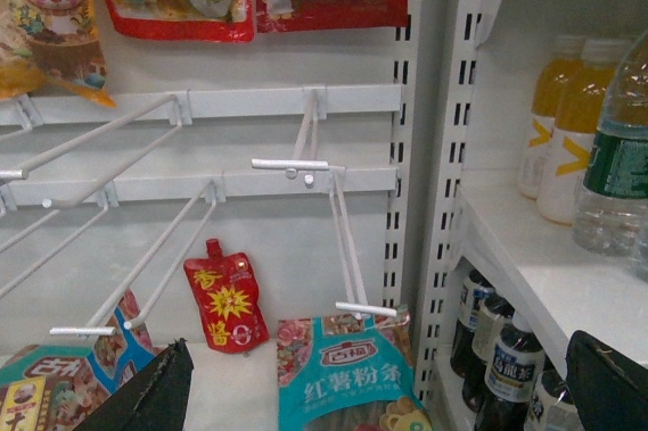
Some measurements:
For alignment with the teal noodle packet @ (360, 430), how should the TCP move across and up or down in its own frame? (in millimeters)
20 millimeters to the right and 343 millimeters down
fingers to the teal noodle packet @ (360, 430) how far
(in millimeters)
approx. 430 millimeters
